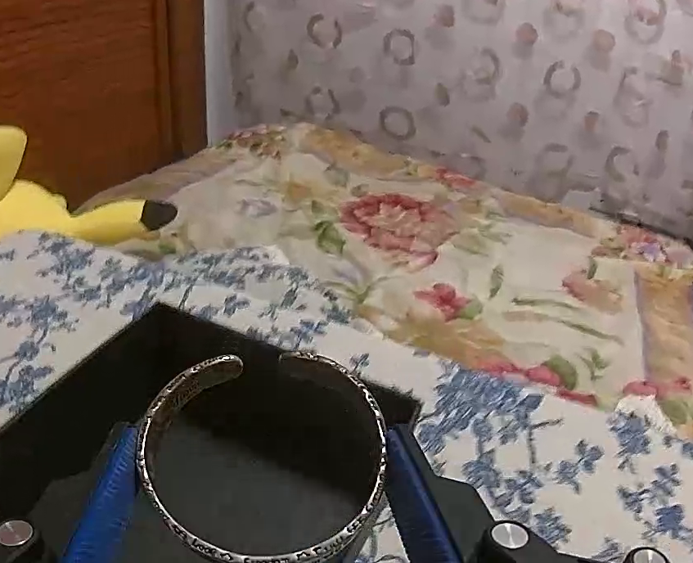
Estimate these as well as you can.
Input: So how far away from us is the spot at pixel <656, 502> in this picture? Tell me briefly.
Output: Somewhere near 210 millimeters.
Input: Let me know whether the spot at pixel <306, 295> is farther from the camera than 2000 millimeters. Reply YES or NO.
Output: NO
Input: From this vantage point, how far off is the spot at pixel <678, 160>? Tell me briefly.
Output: Its depth is about 1639 millimeters.
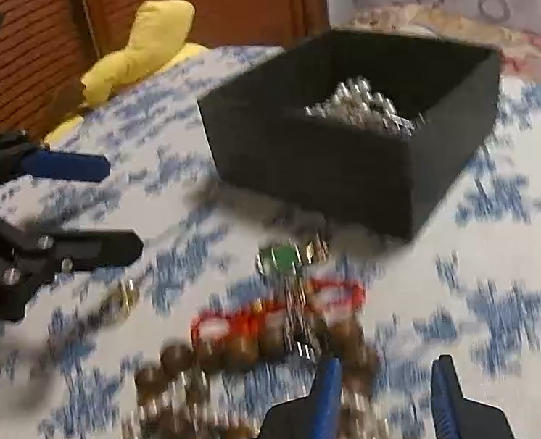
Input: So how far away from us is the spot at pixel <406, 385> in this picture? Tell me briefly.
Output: Somewhere near 145 millimeters.
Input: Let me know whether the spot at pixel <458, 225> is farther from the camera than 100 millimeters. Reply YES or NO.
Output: YES
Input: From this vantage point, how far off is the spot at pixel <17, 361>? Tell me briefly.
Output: Its depth is about 202 millimeters.
